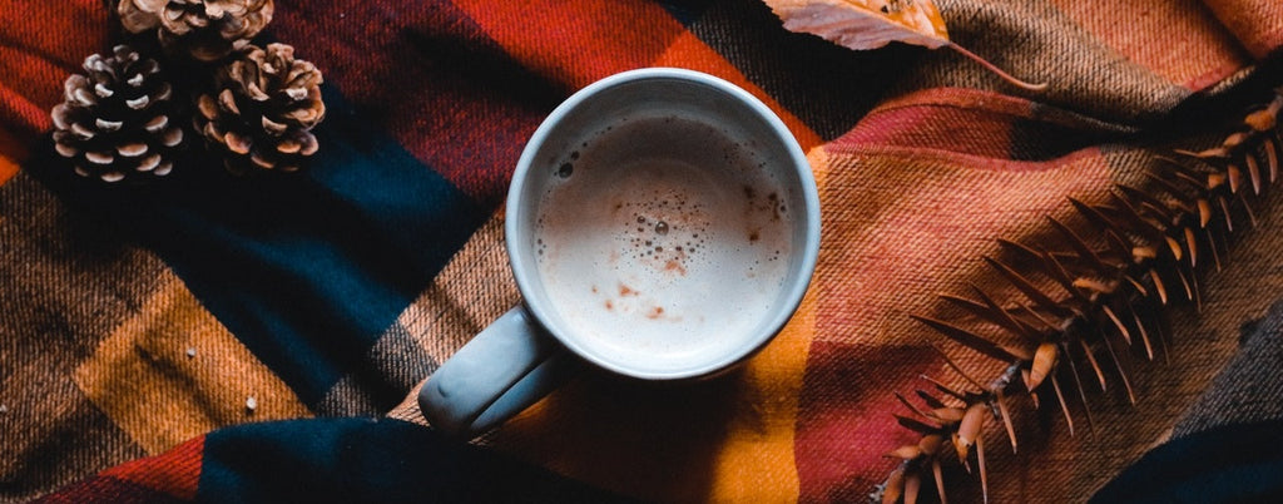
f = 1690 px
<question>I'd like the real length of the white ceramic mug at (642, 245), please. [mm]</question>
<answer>133 millimeters</answer>
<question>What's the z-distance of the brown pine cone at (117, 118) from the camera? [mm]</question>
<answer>495 millimeters</answer>
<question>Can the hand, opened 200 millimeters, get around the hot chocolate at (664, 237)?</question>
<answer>Yes</answer>
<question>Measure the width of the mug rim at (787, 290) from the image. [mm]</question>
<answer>86 millimeters</answer>
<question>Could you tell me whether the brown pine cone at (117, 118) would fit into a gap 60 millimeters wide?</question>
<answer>Yes</answer>
